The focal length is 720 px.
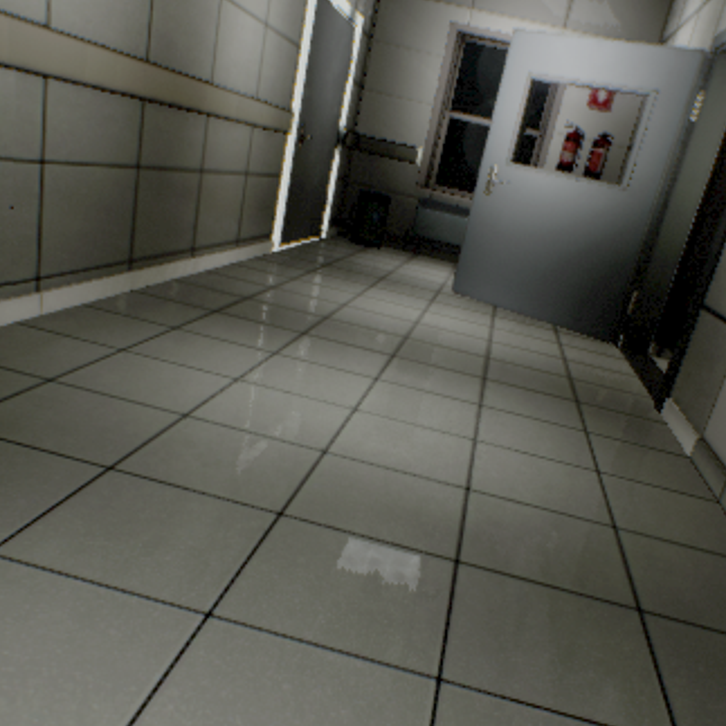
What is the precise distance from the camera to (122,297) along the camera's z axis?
12.8 feet

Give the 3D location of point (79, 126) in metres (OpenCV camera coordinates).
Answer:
(-1.23, -1.01, 3.35)

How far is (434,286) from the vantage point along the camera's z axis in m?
6.53

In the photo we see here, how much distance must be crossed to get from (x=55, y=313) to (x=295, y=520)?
6.47 feet

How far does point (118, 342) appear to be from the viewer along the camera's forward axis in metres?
3.14

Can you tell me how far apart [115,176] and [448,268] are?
4788mm

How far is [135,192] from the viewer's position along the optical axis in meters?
3.94

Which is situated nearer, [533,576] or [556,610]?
[556,610]

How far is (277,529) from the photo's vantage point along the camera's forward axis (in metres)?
1.88

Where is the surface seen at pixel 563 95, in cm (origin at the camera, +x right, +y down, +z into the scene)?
(219, -284, 802)

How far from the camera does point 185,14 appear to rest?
160 inches

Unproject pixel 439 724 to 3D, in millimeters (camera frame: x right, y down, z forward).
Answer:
(146, 688, 1292)

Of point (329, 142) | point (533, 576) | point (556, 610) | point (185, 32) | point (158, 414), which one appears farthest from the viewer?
point (329, 142)

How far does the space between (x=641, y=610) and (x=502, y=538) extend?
0.43 metres

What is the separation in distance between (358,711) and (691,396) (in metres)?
2.76

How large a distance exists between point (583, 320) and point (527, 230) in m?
0.85

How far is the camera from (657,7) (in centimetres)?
768

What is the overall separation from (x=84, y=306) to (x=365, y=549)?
7.54ft

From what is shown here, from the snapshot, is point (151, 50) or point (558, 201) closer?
point (151, 50)

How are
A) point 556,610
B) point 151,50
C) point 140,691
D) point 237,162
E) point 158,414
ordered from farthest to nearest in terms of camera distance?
1. point 237,162
2. point 151,50
3. point 158,414
4. point 556,610
5. point 140,691

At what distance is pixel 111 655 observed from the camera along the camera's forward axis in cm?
132

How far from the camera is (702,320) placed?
3.63 m

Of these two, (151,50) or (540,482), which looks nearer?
(540,482)
